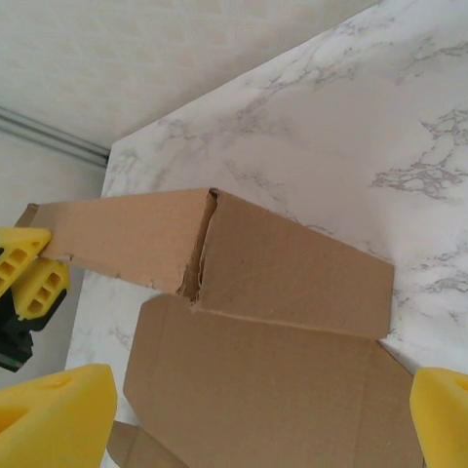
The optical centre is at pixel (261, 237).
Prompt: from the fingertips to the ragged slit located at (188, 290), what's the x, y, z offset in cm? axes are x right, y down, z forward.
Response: (-2.9, -1.5, 5.8)

